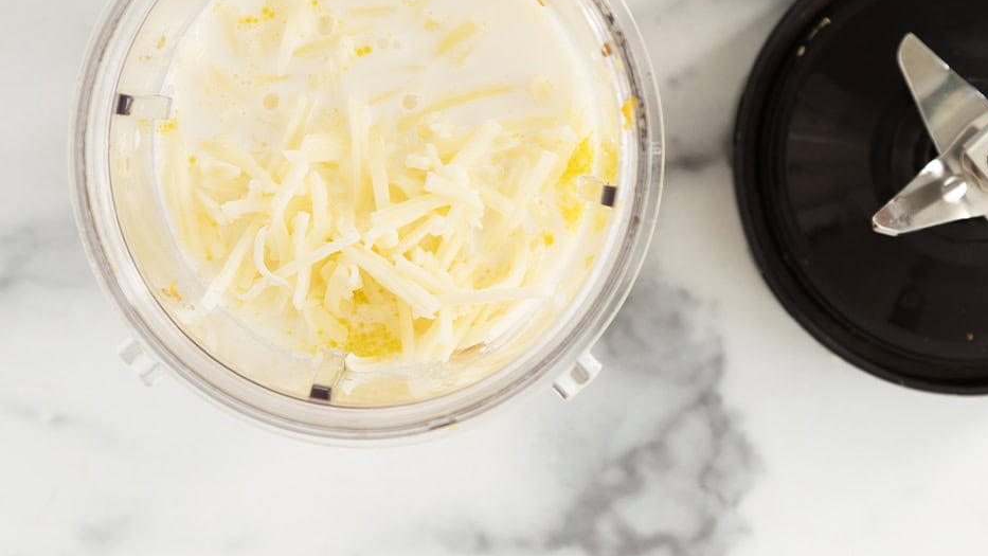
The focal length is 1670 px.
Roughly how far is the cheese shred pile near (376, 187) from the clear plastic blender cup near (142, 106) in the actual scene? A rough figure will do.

It's about 5 cm.

